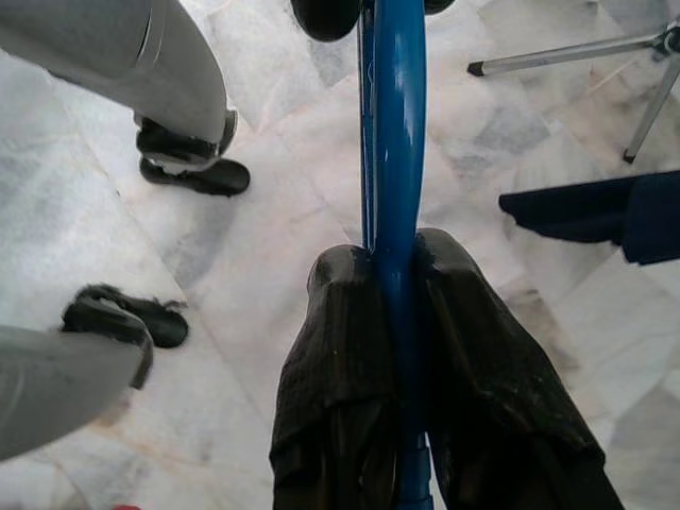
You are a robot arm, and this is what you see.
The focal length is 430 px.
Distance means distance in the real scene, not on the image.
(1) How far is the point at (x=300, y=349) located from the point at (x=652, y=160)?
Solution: About 123.1 cm
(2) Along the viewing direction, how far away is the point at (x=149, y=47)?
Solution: About 25.4 cm
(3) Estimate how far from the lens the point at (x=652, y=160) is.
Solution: About 101.7 cm
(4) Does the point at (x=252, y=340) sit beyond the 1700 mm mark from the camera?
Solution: Nope
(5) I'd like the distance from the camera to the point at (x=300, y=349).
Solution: About 6.7 cm
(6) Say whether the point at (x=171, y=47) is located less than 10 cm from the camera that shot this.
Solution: Nope
